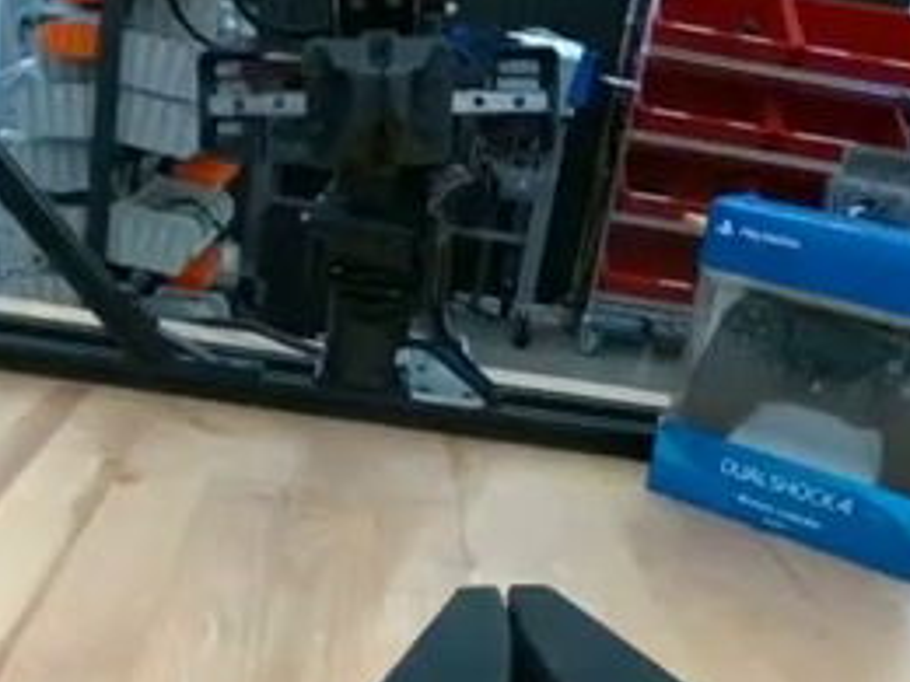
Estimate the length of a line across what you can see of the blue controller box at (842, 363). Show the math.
Physical span: about 17.9 cm
Endpoints: (801, 539), (875, 226)
Apparent span = sqrt((875 - 801)^2 + (539 - 226)^2) = 322 px
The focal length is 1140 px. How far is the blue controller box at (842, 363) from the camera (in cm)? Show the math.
Depth = focal length * physical span / apparent span = 1140 * 17.9 / 322 = 63.4 cm
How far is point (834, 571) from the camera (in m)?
0.62
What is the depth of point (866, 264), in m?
0.60
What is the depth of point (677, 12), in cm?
382.0
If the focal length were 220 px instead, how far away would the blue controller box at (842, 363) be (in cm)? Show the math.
Depth = focal length * physical span / apparent span = 220 * 17.9 / 322 = 12.2 cm
